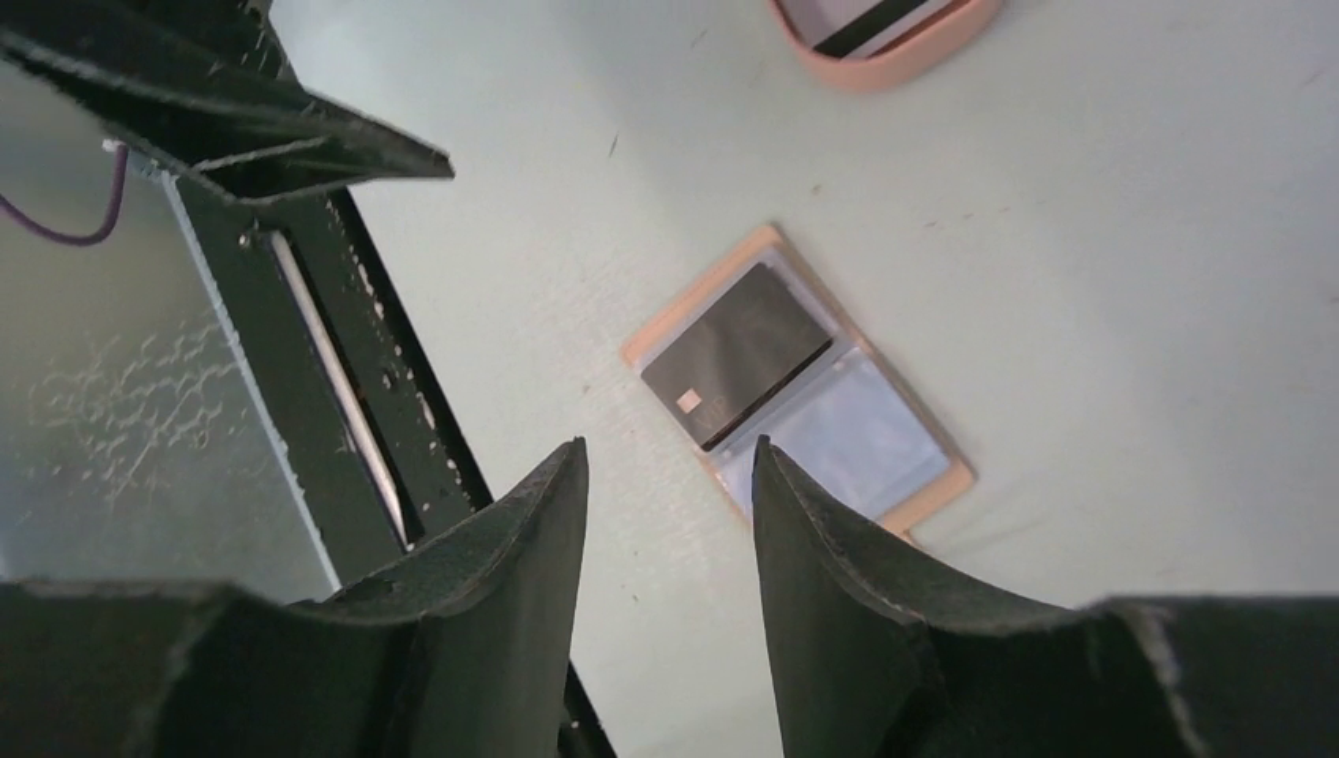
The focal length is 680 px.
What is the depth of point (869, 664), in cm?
6.1
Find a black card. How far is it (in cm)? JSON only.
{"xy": [746, 348], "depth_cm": 33.6}
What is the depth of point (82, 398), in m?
0.538
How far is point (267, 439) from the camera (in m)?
0.464
